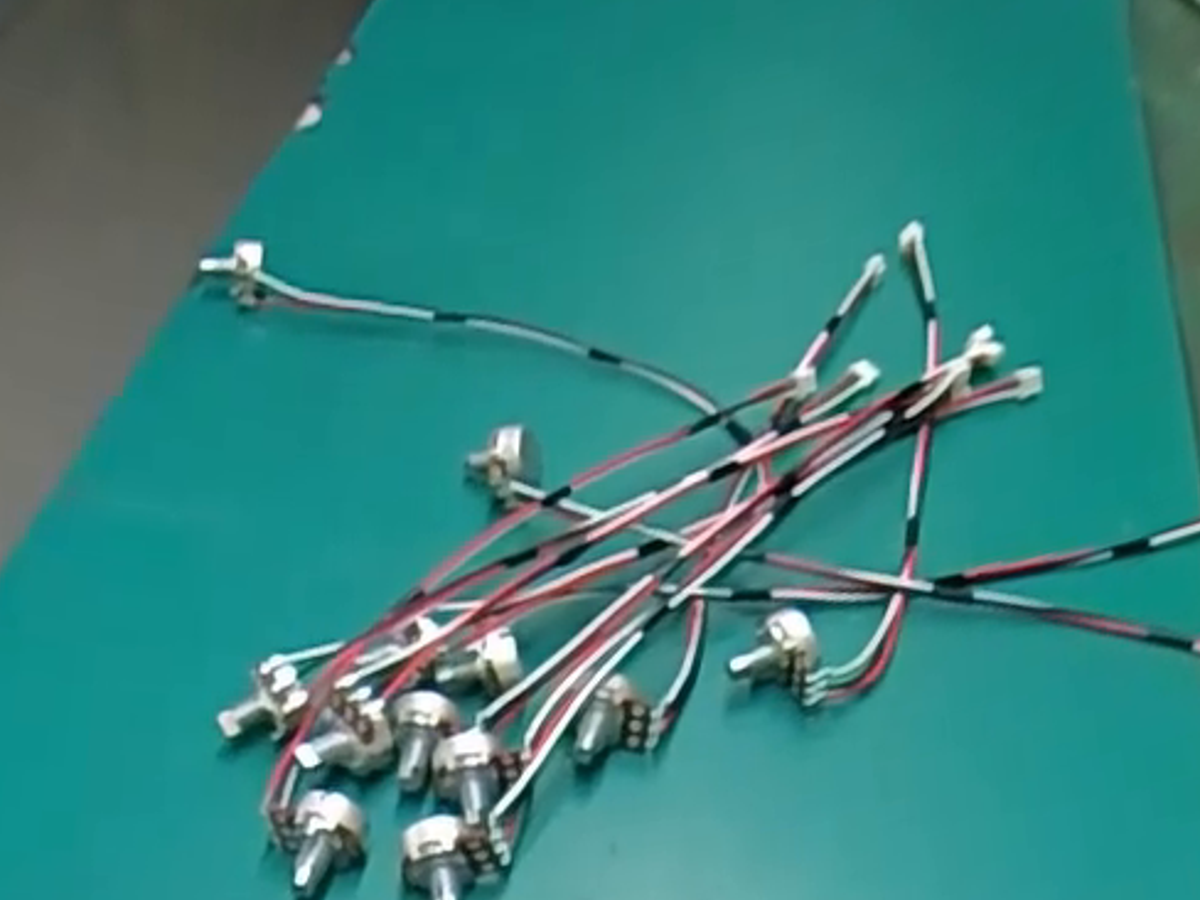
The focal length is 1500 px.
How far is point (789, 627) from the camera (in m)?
0.397
